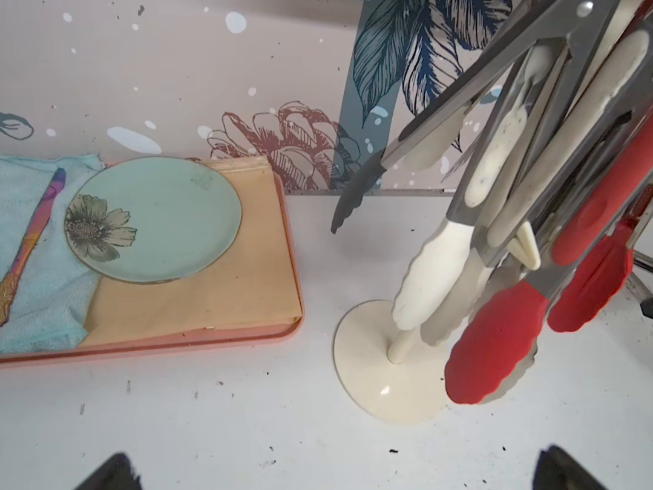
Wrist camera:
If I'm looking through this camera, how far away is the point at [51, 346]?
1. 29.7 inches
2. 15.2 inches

2

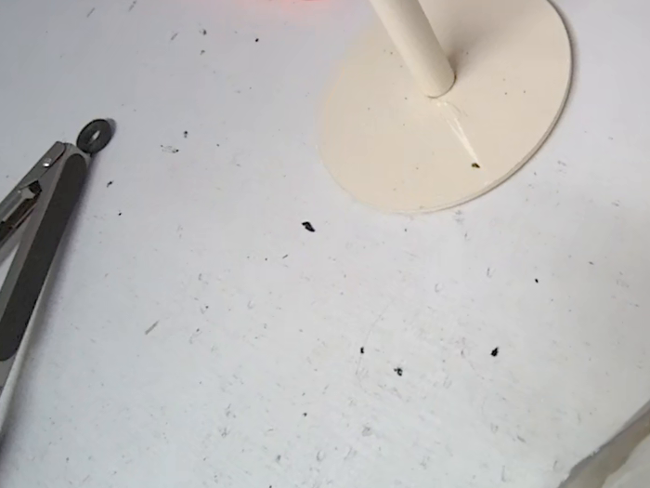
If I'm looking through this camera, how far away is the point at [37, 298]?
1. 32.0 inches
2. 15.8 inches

2

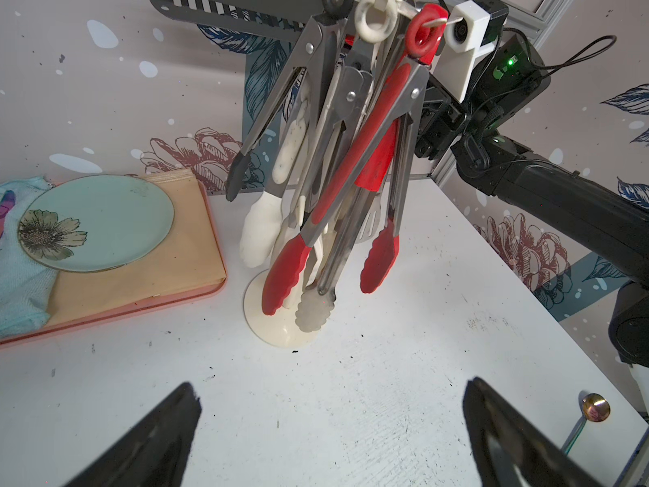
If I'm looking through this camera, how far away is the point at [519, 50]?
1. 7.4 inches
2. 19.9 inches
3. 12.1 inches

3

